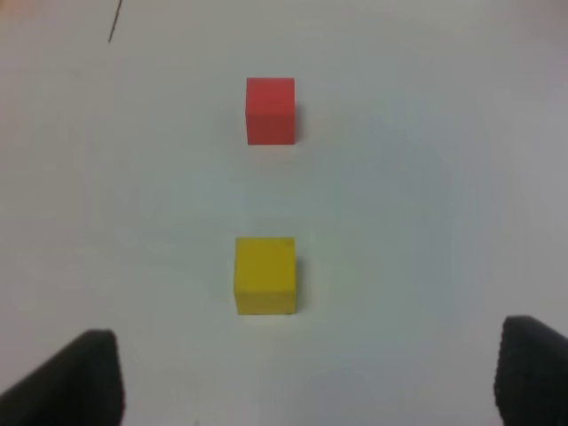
(1) Find the distance between pixel <349, 408> and pixel <205, 33>. (Unit: inches)
Solution: 15.4
(2) Find the distance between pixel <210, 201> and pixel <86, 77>. (Unit: inches)
Solution: 7.5
(3) Find the distance between pixel <155, 336> and pixel <308, 305>. (Unit: inches)
Solution: 4.2
(4) What's the camera's distance to pixel <205, 33> in inches?
Solution: 21.7
(5) is the camera less than 11 inches away from pixel <86, 77>
Solution: No.
(6) With pixel <349, 408> as zero, what's the depth of pixel <210, 201> in inches?
Solution: 3.6
(7) Can you tell how far pixel <379, 294> is from the camera in inches?
Solution: 15.2
(8) Depth to pixel <155, 336>, please. (Unit: inches)
Solution: 14.3
